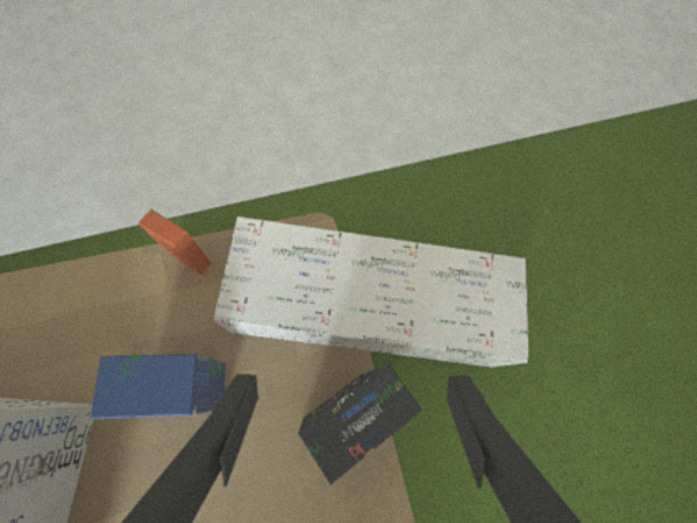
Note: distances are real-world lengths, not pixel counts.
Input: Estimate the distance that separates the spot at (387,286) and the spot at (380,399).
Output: 9 cm
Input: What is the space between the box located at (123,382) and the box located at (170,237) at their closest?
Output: 7 cm
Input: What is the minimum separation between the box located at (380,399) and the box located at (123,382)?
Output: 6 cm
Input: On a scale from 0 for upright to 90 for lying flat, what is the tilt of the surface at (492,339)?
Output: 90°
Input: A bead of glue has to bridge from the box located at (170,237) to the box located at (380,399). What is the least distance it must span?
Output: 14 cm
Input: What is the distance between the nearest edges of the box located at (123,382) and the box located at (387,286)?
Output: 2 cm
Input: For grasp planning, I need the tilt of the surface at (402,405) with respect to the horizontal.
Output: 0°
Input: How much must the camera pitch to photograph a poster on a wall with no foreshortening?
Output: 71°
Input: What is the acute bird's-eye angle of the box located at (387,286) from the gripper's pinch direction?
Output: 6°
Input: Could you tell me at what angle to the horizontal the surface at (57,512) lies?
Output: 90°
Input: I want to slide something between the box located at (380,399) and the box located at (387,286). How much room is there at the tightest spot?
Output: 2 cm
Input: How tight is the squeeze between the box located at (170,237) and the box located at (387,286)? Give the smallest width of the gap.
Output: 3 cm
